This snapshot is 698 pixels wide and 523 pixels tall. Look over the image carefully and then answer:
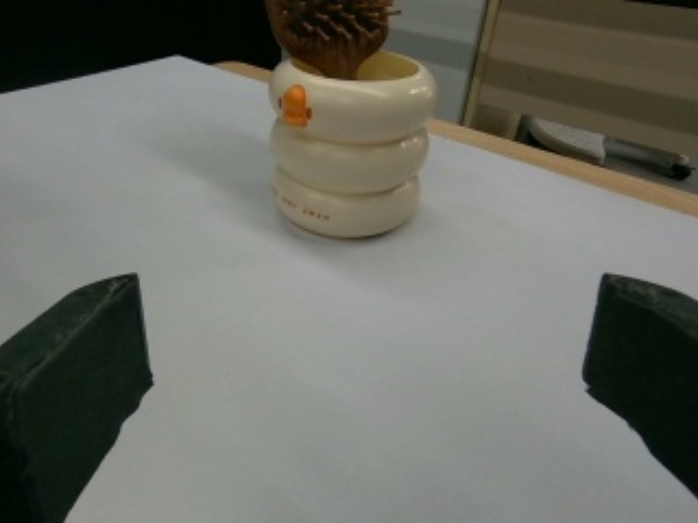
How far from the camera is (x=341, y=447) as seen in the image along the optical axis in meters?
0.192

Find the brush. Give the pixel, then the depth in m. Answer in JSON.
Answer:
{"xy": [330, 31], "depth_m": 0.277}

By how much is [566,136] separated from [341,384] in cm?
191.4

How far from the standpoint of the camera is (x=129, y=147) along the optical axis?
15.70 inches

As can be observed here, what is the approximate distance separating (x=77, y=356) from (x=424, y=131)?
0.864 feet

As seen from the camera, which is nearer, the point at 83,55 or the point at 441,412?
the point at 441,412

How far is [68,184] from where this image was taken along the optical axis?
0.342m

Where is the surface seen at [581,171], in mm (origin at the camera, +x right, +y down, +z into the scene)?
(219, -86, 459)

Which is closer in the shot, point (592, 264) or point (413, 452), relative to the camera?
point (413, 452)

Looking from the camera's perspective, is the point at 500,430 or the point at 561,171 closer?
the point at 500,430

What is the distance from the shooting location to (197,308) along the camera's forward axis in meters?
0.249

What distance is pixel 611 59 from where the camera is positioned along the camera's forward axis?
1238 millimetres

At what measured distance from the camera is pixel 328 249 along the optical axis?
0.986 ft

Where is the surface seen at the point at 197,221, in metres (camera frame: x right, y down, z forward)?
(-0.103, -0.027, 0.317)

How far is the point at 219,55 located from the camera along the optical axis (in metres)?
1.223

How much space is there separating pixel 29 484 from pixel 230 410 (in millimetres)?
149

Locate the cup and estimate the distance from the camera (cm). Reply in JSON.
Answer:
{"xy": [352, 153], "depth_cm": 27.3}

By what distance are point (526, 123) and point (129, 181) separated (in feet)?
6.293

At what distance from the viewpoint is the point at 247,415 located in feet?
0.656
